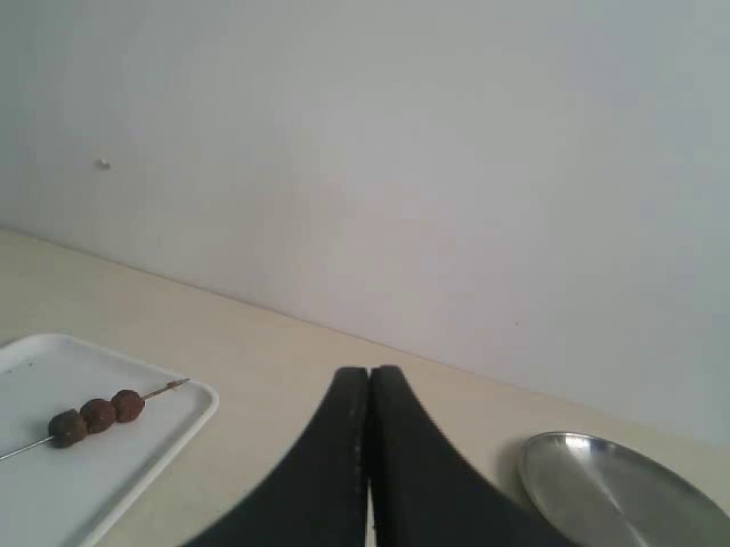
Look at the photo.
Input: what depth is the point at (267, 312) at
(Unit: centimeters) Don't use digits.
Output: Sixty-nine centimetres.
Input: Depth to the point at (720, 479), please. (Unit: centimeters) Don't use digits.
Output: Fifty-nine centimetres.
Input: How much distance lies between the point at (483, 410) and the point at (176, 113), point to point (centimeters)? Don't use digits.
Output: Forty-six centimetres.
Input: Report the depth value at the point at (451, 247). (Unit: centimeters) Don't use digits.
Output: Sixty-one centimetres.
